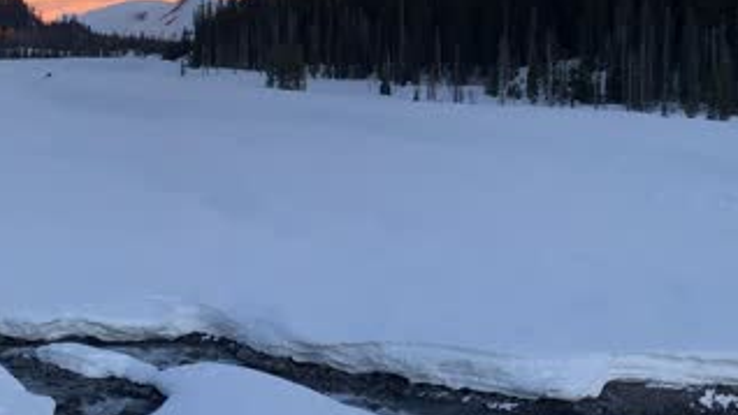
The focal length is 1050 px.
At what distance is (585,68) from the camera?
5264cm

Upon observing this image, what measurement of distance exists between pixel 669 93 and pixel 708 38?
3302 millimetres

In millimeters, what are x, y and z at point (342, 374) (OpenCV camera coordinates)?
(-283, 1848, 11702)

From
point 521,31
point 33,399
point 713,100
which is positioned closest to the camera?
point 33,399

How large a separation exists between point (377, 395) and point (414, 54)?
184 ft

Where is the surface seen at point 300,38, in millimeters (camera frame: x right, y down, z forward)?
(-5058, -12708, 78775)

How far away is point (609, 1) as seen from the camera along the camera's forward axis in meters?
57.5

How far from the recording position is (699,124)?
28782 millimetres

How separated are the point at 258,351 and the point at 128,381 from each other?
1727 mm

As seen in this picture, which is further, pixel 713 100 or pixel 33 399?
pixel 713 100

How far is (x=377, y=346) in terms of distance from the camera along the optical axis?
1179 centimetres

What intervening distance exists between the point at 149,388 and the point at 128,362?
0.69 metres

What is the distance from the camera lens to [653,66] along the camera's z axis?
50.1m

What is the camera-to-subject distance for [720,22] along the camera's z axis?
49348mm

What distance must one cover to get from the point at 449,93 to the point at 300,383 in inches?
1891

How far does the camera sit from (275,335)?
1243 centimetres

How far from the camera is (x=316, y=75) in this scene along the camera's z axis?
7308 cm

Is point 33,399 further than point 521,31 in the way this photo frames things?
No

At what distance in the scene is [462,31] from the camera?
6369 cm

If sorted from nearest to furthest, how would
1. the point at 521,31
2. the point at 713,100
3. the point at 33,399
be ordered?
the point at 33,399 → the point at 713,100 → the point at 521,31

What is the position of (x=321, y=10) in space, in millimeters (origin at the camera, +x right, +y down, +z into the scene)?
(-3476, -14685, 78026)

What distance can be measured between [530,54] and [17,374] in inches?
1824
